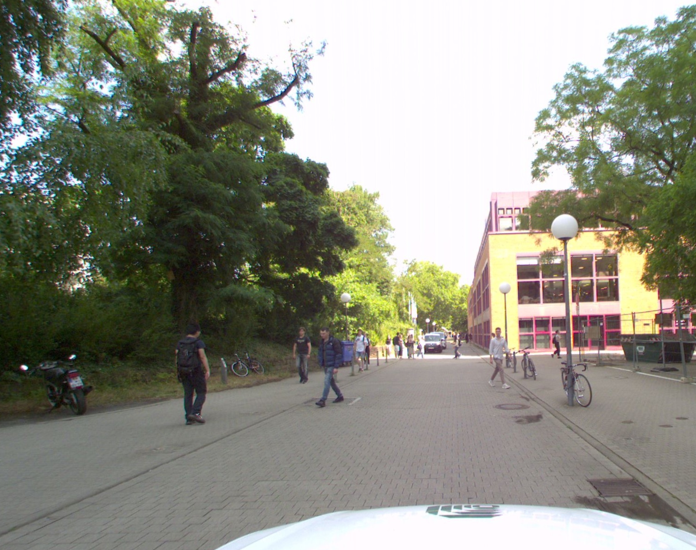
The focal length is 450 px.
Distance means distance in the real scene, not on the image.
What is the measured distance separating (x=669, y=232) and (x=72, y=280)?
14.4m

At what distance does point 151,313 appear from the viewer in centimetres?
1529

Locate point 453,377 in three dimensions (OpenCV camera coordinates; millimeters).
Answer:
(4092, 3880, 16659)

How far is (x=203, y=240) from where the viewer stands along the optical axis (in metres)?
17.5

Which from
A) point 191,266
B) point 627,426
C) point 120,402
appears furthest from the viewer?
point 191,266

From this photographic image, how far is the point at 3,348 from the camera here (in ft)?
40.3

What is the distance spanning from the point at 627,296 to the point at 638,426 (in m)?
29.4

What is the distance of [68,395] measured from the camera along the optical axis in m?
10.2

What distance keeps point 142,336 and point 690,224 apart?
54.9 ft

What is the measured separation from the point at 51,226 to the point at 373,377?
11.5 metres

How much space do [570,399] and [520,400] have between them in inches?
66.2

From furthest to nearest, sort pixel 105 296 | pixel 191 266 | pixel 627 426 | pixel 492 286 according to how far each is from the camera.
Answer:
pixel 492 286
pixel 191 266
pixel 105 296
pixel 627 426

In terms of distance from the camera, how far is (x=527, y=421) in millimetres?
7419

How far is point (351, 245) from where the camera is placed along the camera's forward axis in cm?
2176

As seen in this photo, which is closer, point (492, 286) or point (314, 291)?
point (314, 291)

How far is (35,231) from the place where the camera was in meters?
8.60

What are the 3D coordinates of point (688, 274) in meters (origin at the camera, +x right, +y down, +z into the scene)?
(8.74, -0.14, 10.00)

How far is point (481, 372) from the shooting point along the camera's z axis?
1856cm

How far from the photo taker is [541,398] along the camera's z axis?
9802 mm

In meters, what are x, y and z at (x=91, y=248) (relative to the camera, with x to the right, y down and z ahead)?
(-4.90, -0.42, 10.71)

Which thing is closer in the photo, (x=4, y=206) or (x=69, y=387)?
(x=4, y=206)

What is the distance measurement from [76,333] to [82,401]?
13.5 ft

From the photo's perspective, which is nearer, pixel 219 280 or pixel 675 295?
pixel 675 295
